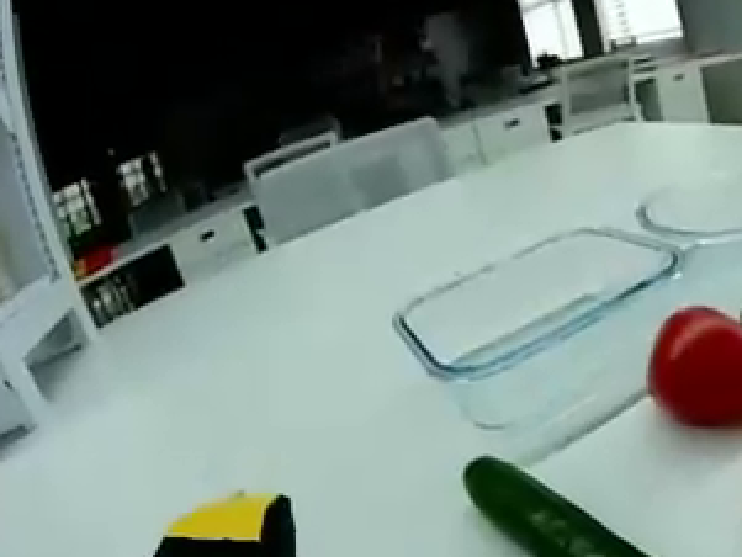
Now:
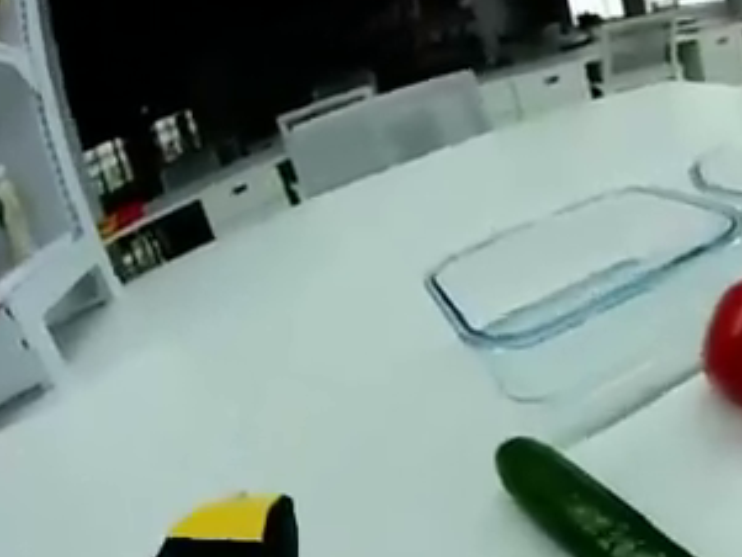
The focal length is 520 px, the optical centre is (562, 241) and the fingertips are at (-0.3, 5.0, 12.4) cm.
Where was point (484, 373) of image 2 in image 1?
[450, 403]
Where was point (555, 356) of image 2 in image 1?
[517, 385]
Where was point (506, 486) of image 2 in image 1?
[474, 501]
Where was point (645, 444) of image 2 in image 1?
[600, 459]
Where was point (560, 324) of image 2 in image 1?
[519, 355]
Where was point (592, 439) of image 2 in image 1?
[552, 458]
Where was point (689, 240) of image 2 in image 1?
[634, 276]
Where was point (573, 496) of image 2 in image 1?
[535, 507]
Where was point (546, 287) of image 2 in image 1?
[507, 323]
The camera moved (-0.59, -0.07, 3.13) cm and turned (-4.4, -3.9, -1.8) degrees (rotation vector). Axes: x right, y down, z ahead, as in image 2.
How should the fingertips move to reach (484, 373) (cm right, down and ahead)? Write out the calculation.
Same point in image 1: (450, 403)
Lens distortion: too large to triangulate
Depth by eye ≈ 33.5 cm
Right of the camera ≈ -5.2 cm
Down from the camera ≈ 8.8 cm
Offset = (right, down, depth) - fingertips = (-5.2, 8.8, 33.5) - (-0.3, 5.0, 12.4) = (-4.9, 3.8, 21.1) cm
Between the fingers? no
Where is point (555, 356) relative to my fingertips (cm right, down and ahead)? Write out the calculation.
Same point in image 1: (517, 385)
Lens distortion: too large to triangulate
Depth by eye ≈ 33.1 cm
Right of the camera = (x - centre x) * depth / focal length = (555 - 562) * 33.1 / 520 = -0.4 cm
Down from the camera = (y - centre y) * depth / focal length = (356 - 241) * 33.1 / 520 = 7.3 cm
Offset = (right, down, depth) - fingertips = (-0.4, 7.3, 33.1) - (-0.3, 5.0, 12.4) = (-0.1, 2.3, 20.7) cm
Between the fingers? no
